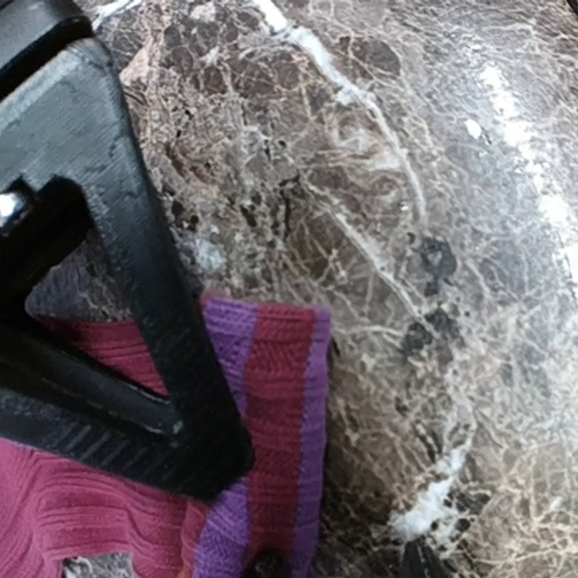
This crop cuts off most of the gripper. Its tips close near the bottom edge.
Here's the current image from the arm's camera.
- Which side would I find the salmon-pink sock located at (x=14, y=510) on relative to my fingers, left or right?
- Pretty sure it's left.
- Work out how far the salmon-pink sock located at (x=14, y=510) is from the camera's viewpoint. No need to be exact.
- 13 cm.
